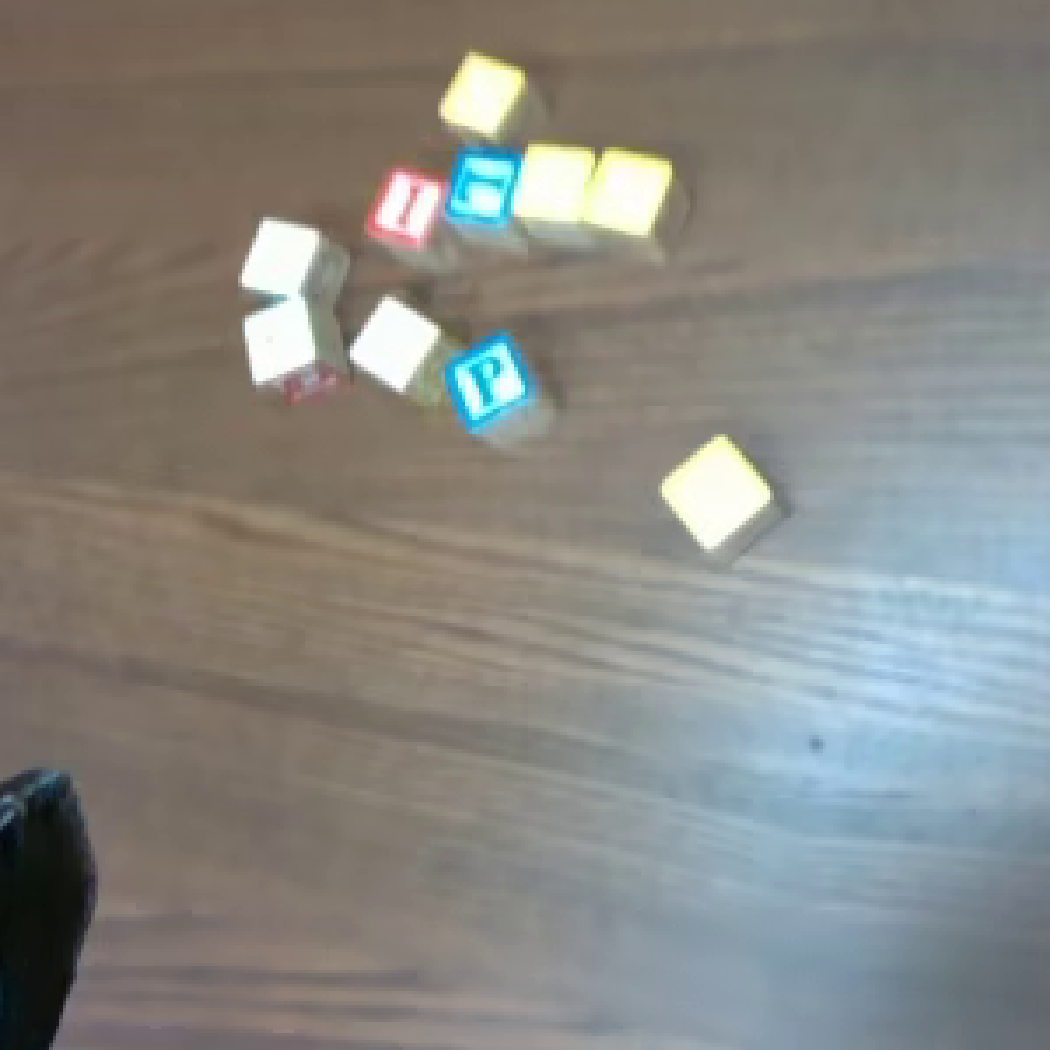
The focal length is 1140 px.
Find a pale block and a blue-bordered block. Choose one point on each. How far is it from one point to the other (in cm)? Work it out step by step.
Pale block: pixel (295, 264), depth: about 47.7 cm
Blue-bordered block: pixel (481, 190), depth: about 45.8 cm
Gap in the image plane: about 8.5 cm
Depth gap = 47.7 - 45.8 = 1.9 cm
Straight-line distance = sqrt(gap in the image plane^2 + depth gap^2) = sqrt(8.5^2 + 1.9^2) = 8.7 cm
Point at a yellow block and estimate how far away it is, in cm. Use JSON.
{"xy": [481, 103], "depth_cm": 46.8}
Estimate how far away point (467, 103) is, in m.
0.471
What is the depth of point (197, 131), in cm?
55.3
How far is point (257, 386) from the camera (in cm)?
46.8
